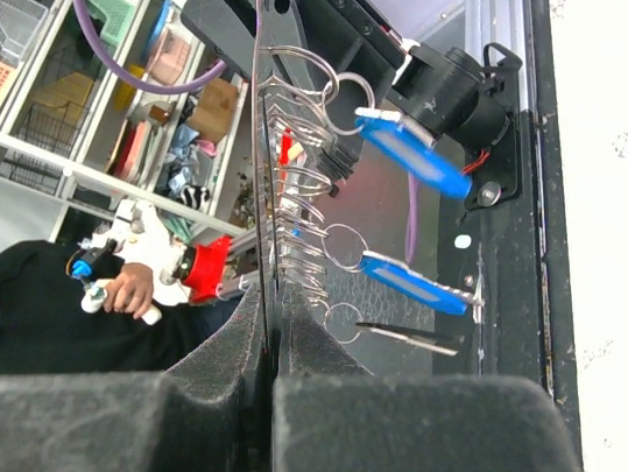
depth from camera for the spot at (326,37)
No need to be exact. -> Approximately 22 cm.
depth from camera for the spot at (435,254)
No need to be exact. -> Approximately 57 cm.
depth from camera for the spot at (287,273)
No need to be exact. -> Approximately 15 cm.
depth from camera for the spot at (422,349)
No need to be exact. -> Approximately 53 cm.
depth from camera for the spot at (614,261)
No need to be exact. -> Approximately 39 cm.
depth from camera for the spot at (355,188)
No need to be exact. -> Approximately 78 cm.
